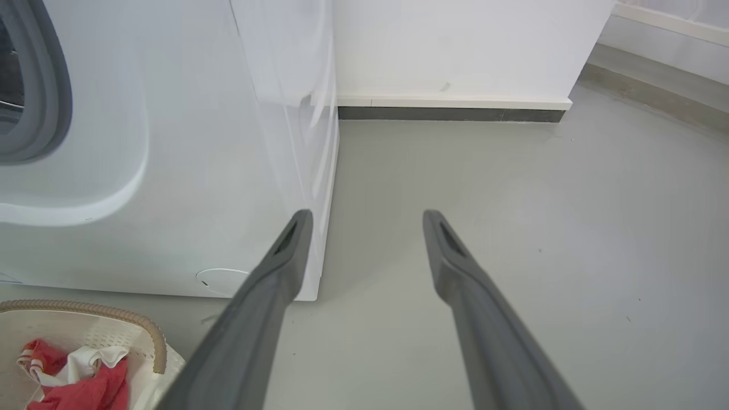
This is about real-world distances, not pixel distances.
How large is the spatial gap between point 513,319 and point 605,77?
136.0cm

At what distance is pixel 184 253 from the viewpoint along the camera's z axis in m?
0.354

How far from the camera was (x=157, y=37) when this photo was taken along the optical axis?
6.43 inches

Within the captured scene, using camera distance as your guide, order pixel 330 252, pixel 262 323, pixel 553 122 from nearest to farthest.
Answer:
pixel 262 323, pixel 330 252, pixel 553 122

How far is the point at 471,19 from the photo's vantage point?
66.1cm

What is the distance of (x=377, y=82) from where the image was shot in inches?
31.30

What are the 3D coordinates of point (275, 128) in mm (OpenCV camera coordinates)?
(-74, -62, 240)

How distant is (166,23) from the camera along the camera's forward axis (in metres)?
0.157

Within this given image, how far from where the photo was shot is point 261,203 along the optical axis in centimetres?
27.7

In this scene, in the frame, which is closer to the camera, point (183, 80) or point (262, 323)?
point (262, 323)

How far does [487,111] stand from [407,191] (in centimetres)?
39.4

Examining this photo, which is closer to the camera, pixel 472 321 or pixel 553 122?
pixel 472 321

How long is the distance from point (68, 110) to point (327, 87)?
0.398 meters

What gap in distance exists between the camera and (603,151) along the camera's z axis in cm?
76.2

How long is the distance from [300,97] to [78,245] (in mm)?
346

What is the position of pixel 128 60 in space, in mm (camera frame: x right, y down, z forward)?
(-155, -94, 180)

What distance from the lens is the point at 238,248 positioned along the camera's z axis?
34.3 cm

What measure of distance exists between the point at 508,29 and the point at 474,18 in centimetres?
9.2

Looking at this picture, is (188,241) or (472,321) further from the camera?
(188,241)

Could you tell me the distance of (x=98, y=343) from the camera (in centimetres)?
39.2

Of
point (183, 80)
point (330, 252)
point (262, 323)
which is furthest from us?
point (330, 252)

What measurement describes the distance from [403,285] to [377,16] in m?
0.620

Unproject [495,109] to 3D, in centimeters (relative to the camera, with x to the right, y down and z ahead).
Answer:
(39.2, -27.4, 82.2)
